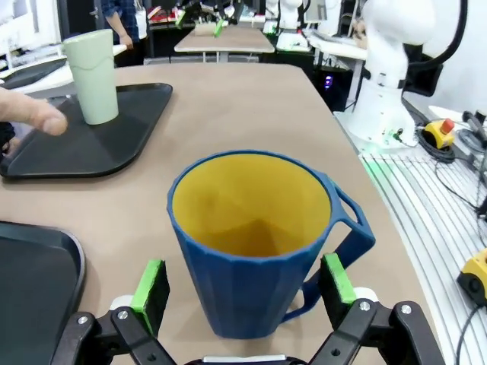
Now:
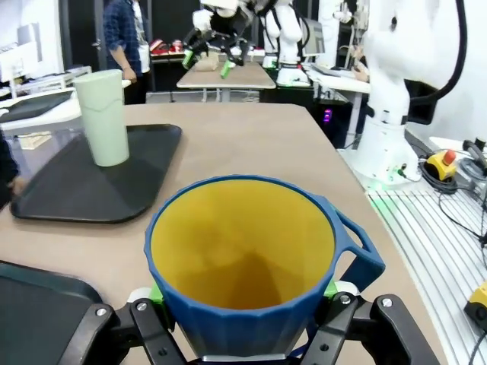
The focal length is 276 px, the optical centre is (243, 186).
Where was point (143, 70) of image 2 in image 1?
[140, 36]
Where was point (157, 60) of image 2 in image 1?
[155, 27]
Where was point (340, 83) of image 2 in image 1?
[341, 50]
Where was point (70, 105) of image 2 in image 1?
[65, 71]
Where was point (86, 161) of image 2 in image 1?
[77, 121]
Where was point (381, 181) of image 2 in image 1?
[376, 144]
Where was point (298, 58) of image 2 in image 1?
[298, 24]
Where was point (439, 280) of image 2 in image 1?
[432, 248]
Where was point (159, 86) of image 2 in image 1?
[158, 52]
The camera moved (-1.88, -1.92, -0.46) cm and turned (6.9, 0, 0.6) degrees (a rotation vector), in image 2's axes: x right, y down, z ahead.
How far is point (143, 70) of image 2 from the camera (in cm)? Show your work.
Match in image 1: (140, 36)
Lens distortion: too large to triangulate
Estimated depth ≈ 193.4 cm
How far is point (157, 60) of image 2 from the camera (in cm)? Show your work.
Match in image 1: (155, 27)
Lens distortion: too large to triangulate
Estimated depth ≈ 357.0 cm
